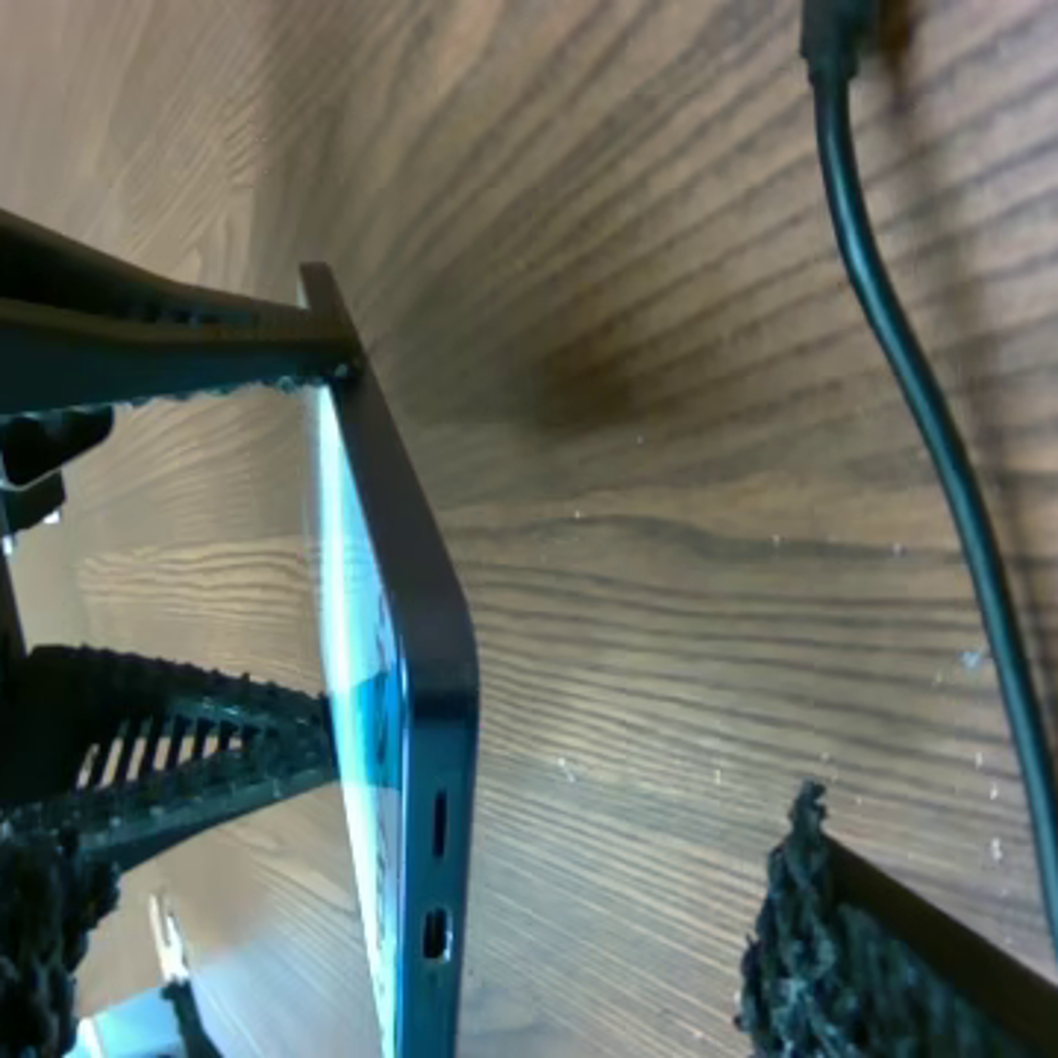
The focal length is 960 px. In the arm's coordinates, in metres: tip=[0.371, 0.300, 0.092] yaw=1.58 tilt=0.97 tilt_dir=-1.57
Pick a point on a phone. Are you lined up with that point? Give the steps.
Phone: at (395, 615)
Where the gripper would land, going straight down: (427, 874)
Gap right in the picture ~ -0.009 m
Gap up in the picture ~ 0.025 m
Picture right, in the arm's axes = (cos(yaw), sin(yaw)) = (cos(1.58), sin(1.58)) = (-0.009, 1.000)
Picture up, in the arm's axes = (-sin(yaw), cos(yaw)) = (-1.000, -0.009)
Move = gap right * picture right + gap up * picture up = -0.009 * (-0.009, 1.000) + 0.025 * (-1.000, -0.009) = (-0.025, -0.009) m
Goal = tip + move = (0.371, 0.300) + (-0.025, -0.009) = (0.346, 0.291) m
Distance to move = sqrt((-0.025)**2 + (-0.009)**2) = 0.027 m
Lined up (within 0.02 m)? 0.027 >= 0.02, so no
